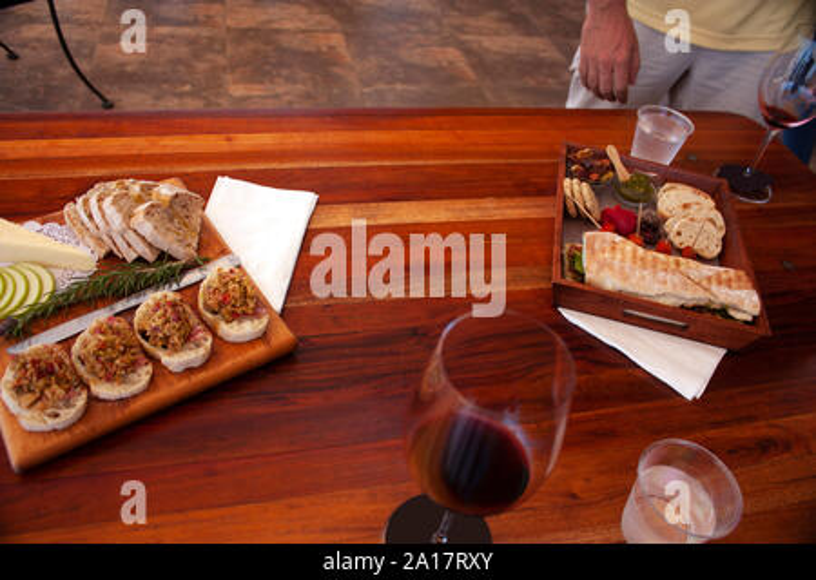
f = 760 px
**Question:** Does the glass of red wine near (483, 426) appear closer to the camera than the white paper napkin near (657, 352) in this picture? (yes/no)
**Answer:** yes

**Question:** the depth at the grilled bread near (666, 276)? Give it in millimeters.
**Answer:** 808 millimeters

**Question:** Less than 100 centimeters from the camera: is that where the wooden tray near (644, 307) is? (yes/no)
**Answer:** yes

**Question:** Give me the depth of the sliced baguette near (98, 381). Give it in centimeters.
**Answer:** 69.5 centimeters

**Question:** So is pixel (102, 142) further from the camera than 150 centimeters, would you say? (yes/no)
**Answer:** no

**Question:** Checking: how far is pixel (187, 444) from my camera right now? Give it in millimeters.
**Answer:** 684 millimeters

